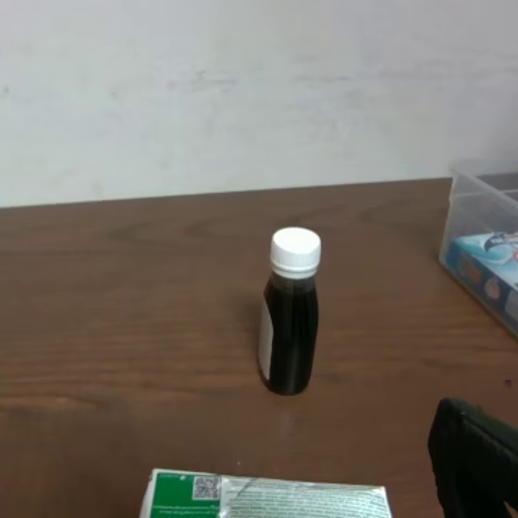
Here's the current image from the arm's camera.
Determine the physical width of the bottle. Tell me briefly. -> 3.4 centimetres wide.
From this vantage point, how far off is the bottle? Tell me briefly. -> 28.8 centimetres or so.
